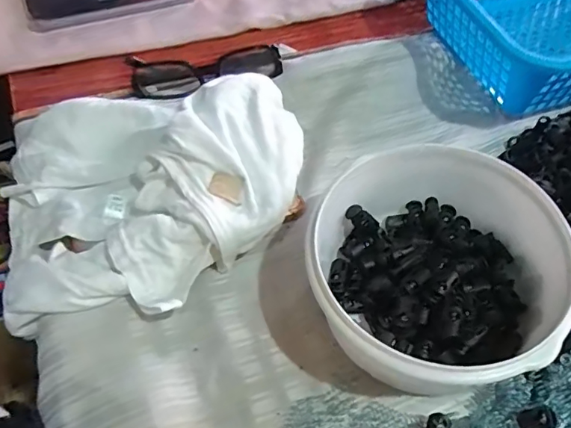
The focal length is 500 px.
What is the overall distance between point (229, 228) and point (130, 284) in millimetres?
75

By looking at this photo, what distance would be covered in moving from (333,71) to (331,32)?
0.287 ft

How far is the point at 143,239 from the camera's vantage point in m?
0.341

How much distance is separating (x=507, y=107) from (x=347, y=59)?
158mm

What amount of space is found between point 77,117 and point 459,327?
0.336 m

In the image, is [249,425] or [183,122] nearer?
[249,425]

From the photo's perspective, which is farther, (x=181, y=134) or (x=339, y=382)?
(x=181, y=134)

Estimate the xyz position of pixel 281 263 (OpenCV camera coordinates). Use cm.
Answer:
(-0.2, 3.7, 36.8)

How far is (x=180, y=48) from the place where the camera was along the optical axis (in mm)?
537

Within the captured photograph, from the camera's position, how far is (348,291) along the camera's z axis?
1.109 feet

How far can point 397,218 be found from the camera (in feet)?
1.235

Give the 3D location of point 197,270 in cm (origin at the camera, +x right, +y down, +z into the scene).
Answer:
(-5.9, 4.0, 35.2)

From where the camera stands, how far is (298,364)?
32.2 centimetres

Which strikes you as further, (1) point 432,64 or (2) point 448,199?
(1) point 432,64

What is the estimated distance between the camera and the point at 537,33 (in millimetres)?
516

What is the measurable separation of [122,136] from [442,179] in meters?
0.251

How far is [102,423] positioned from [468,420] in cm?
22.2

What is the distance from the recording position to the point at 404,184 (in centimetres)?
35.2

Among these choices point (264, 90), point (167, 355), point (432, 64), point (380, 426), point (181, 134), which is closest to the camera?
point (380, 426)

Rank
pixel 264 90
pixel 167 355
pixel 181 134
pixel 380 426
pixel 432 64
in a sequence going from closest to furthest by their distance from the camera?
pixel 380 426, pixel 167 355, pixel 181 134, pixel 264 90, pixel 432 64

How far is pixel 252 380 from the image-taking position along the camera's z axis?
0.320 meters

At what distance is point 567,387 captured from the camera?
27.4cm

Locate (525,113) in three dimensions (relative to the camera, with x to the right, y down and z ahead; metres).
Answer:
(0.217, -0.091, 0.430)
